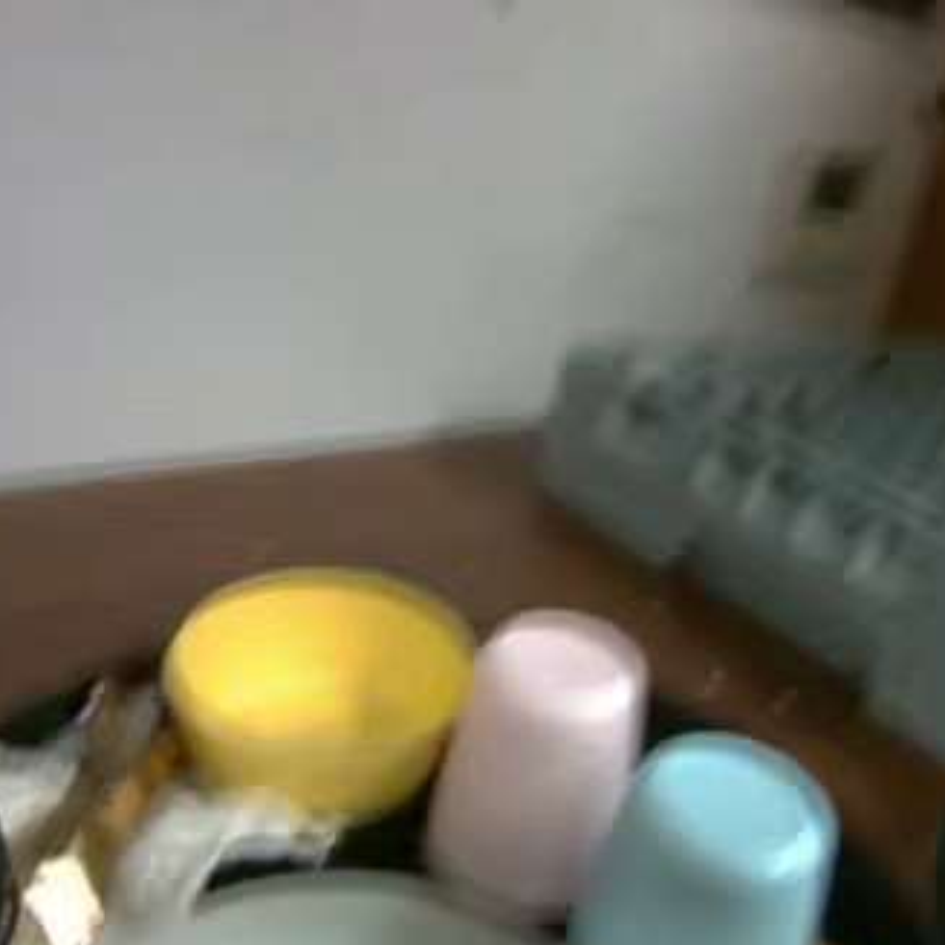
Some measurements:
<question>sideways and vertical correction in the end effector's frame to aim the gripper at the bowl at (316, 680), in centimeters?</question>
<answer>left by 7.2 cm, down by 17.8 cm</answer>
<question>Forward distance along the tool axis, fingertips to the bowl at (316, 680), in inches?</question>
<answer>approximately 11.0 in</answer>
